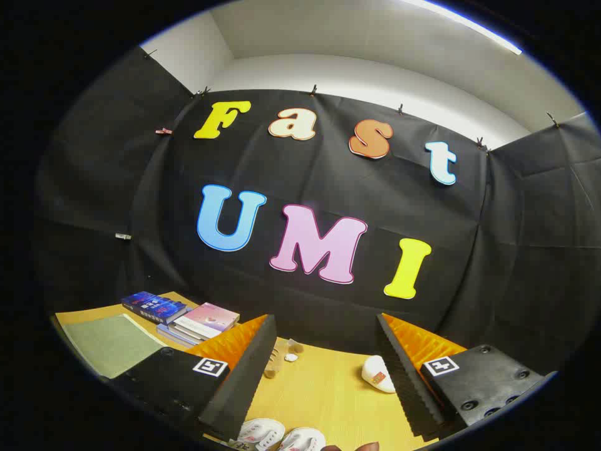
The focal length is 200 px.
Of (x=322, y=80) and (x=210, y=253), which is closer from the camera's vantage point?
(x=210, y=253)

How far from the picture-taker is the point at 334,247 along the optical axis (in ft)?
2.670

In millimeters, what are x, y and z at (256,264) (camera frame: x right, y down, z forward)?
(-186, 186, 839)

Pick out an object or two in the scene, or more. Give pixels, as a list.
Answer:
- grey-green mat (111, 344)
- wooden table (324, 391)

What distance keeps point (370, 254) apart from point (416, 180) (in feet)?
1.467

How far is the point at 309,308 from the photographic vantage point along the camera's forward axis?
794 mm

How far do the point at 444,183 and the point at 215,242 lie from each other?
1.113m

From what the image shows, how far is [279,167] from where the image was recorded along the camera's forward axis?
2.878ft

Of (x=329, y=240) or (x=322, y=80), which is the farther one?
(x=322, y=80)

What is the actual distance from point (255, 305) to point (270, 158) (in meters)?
0.746

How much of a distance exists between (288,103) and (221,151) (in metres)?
0.459

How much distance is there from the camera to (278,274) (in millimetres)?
824

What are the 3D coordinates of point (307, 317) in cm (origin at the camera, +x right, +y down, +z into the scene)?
(1.9, 44.3, 79.0)

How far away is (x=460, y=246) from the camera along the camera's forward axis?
0.754m

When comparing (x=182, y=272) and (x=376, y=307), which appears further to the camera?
(x=182, y=272)

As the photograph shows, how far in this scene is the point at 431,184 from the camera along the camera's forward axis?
2.637 feet

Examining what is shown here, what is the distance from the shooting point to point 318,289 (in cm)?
79.9

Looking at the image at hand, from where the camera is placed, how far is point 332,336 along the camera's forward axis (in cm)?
76.5
